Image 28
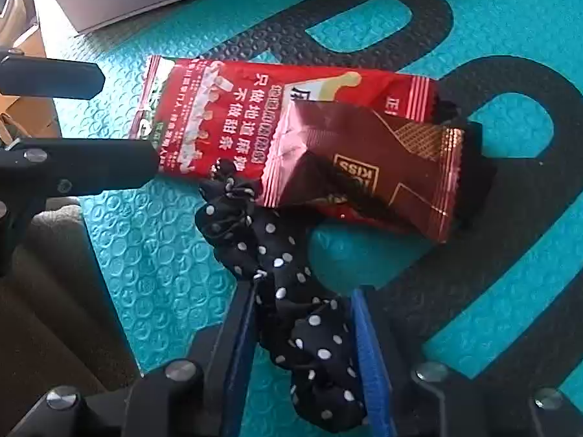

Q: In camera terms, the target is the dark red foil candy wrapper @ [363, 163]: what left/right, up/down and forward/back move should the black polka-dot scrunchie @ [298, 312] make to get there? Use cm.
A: right 2.1, up 4.6, forward 1.4
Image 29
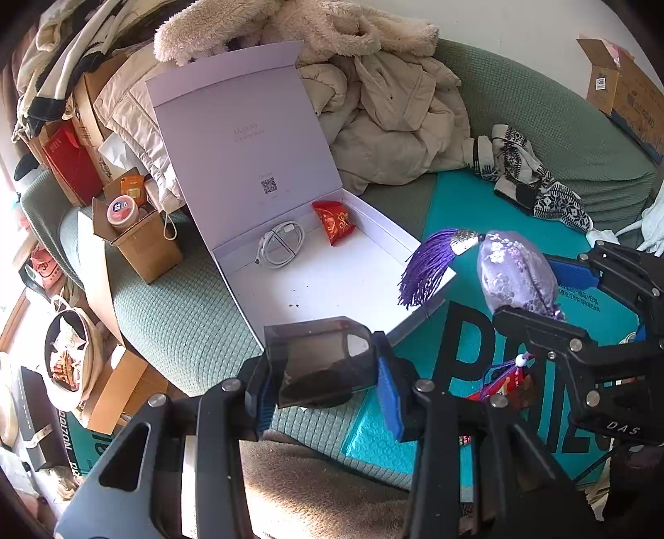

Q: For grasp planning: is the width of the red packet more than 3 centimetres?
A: Yes.
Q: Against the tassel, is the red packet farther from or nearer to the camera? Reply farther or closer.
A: farther
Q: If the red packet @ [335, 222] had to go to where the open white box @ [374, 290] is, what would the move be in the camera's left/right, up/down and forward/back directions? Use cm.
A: right 5.9, down 11.6, back 4.8
